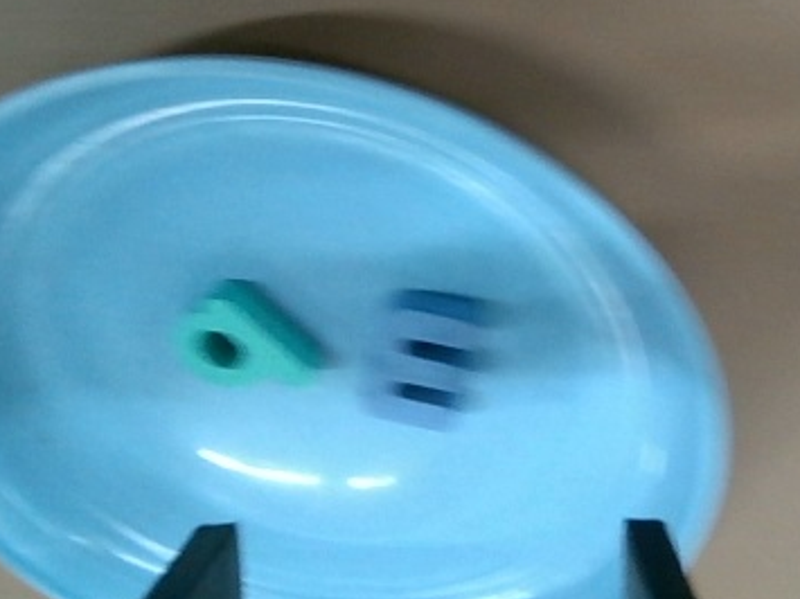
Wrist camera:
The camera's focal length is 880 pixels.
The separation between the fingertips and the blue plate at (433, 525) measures 82 mm.
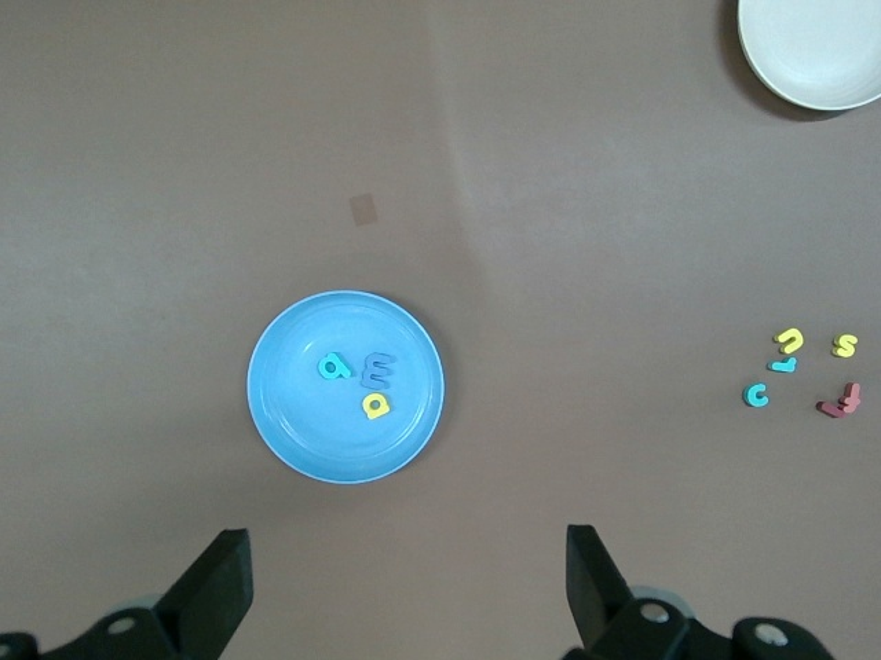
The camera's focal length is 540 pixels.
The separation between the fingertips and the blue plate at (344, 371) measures 400 mm.
